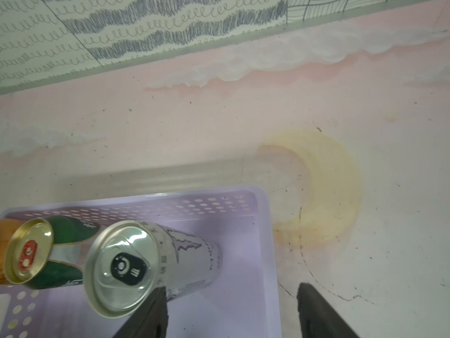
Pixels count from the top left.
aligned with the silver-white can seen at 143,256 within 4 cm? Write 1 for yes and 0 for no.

0

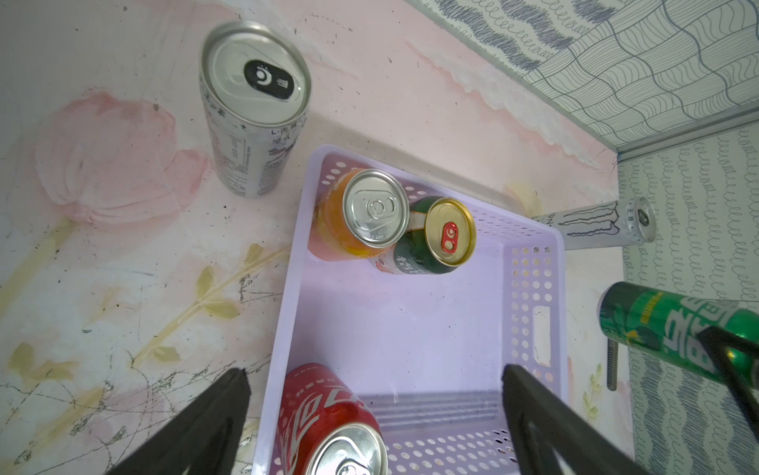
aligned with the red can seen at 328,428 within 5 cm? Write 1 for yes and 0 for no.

0

